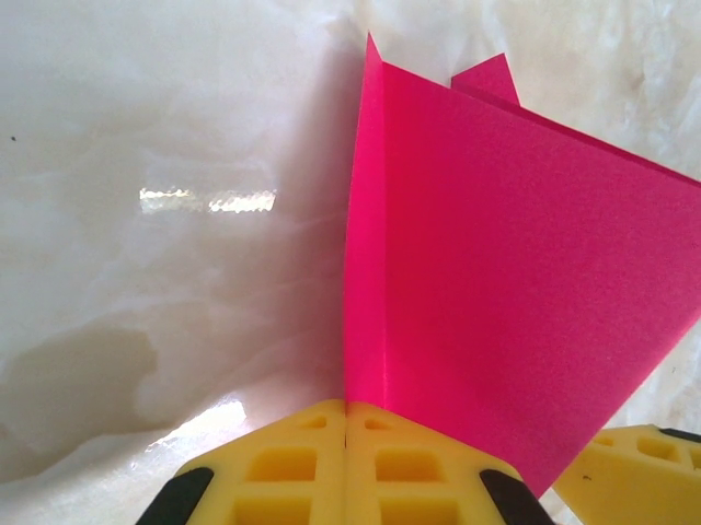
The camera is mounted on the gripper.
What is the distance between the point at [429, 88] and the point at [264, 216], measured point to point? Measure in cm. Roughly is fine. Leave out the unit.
5
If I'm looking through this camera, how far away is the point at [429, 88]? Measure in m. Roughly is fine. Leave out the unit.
0.10
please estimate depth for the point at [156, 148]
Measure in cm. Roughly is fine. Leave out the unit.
8
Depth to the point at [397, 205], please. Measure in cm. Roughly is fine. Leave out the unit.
11
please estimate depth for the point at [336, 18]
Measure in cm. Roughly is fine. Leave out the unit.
10
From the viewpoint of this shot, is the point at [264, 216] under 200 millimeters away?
yes
